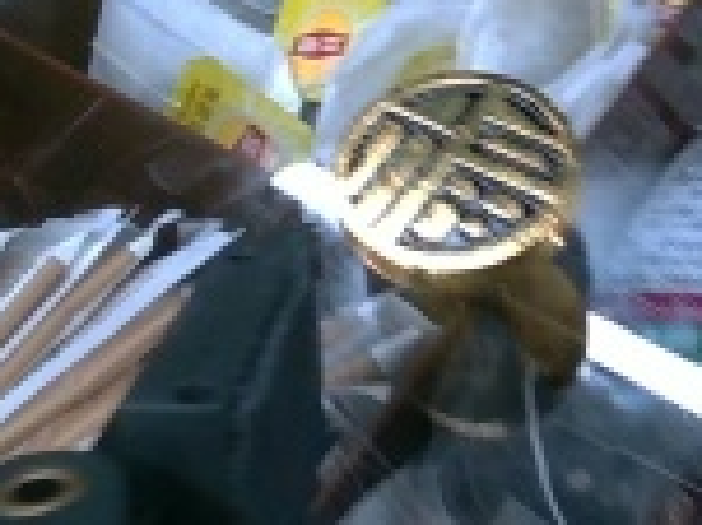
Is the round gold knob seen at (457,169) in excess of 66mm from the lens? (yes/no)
yes
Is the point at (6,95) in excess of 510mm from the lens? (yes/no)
no
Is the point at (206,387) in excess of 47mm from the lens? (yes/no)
yes
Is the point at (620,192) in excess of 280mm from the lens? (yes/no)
no
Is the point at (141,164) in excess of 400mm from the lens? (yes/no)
no
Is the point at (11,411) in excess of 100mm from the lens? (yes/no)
yes
